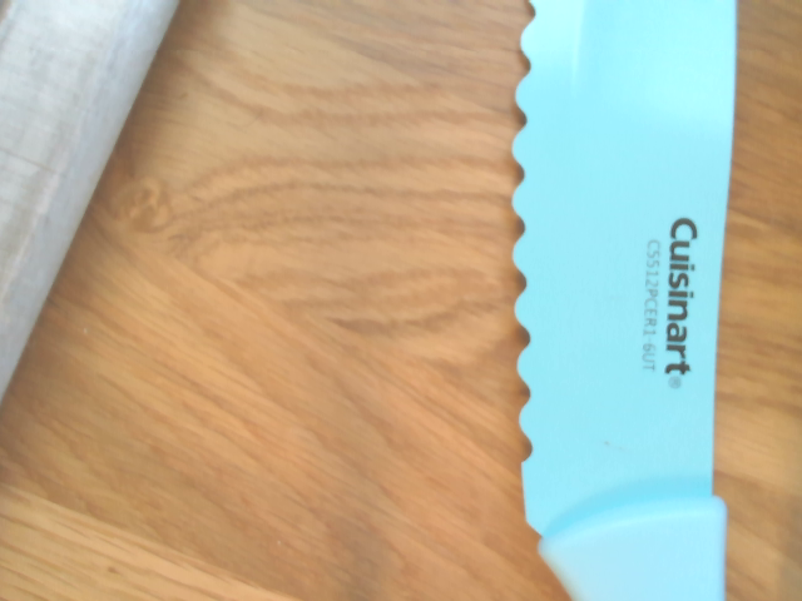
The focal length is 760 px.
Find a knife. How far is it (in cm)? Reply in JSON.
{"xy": [622, 149], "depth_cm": 14.4}
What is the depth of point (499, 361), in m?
0.15
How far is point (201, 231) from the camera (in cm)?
14.5
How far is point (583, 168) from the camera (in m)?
0.14
